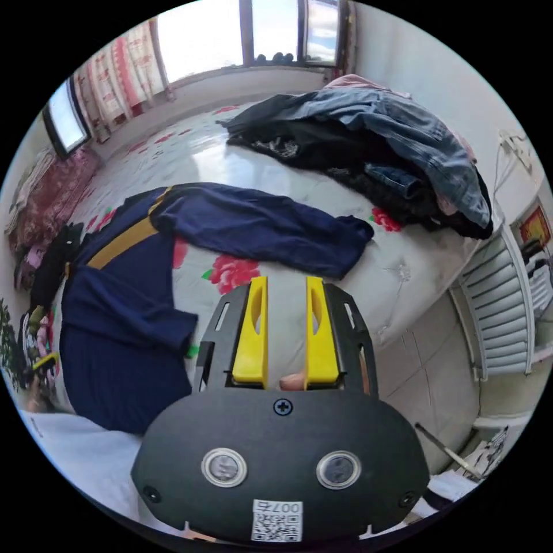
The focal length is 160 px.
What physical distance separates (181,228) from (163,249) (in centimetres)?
5.6

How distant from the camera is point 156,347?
20.9 centimetres

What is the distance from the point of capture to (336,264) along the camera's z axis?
0.796ft

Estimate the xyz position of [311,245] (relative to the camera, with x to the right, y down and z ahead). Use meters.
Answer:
(0.060, -0.059, 0.258)

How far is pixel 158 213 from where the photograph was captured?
0.326m

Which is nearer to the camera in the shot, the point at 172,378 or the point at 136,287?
the point at 172,378

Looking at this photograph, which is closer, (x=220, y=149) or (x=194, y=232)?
(x=194, y=232)

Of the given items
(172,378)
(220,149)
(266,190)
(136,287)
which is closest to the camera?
(172,378)

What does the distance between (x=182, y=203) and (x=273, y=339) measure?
36.3cm

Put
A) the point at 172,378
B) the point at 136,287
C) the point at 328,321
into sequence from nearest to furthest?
the point at 328,321 → the point at 172,378 → the point at 136,287

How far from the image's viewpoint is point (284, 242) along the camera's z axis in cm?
26.6

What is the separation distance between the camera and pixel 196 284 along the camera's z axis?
0.832ft

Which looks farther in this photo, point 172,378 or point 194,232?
point 194,232

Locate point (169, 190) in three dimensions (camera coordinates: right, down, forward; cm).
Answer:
(-30.4, -26.1, 36.5)

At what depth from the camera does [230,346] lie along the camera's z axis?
2.79 inches

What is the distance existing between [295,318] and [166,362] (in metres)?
0.212

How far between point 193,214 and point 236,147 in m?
0.360

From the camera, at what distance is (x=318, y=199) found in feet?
1.054

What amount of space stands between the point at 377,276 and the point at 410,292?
7.9cm

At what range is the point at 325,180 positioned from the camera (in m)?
0.349

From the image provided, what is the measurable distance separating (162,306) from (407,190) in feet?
1.656

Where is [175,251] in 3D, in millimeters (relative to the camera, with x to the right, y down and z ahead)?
(-194, -59, 282)

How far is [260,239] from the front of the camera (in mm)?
273
